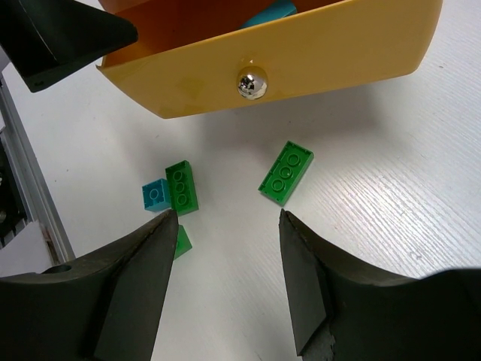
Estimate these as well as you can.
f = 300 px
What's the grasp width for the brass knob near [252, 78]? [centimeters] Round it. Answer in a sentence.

To fit around the brass knob near [252, 78], the fingers should spread 2 centimeters.

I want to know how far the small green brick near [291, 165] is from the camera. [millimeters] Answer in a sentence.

Along the camera's viewing axis, the small green brick near [291, 165] is 315 millimeters out.

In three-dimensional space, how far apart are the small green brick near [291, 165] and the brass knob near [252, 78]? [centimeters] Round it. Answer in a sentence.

The brass knob near [252, 78] lies at a distance from the small green brick near [291, 165] of about 13 centimeters.

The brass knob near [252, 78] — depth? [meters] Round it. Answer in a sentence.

Looking through the camera, the brass knob near [252, 78] is about 0.20 meters away.

